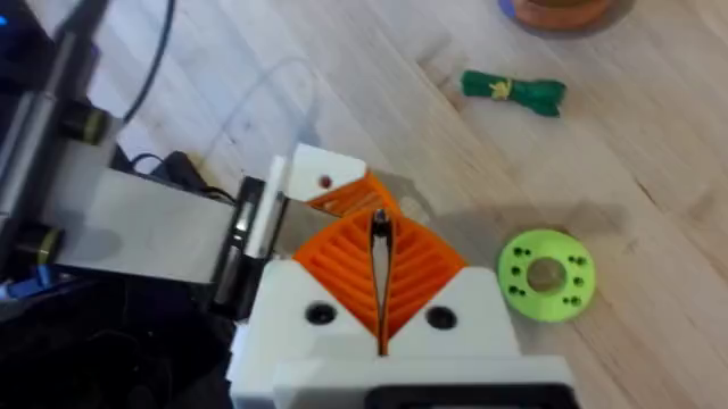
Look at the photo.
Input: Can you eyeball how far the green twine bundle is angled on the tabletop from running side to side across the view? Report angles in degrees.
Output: about 11 degrees
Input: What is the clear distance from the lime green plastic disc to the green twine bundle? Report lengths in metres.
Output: about 0.113 m
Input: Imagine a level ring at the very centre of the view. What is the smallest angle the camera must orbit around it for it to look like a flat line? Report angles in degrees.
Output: about 77 degrees
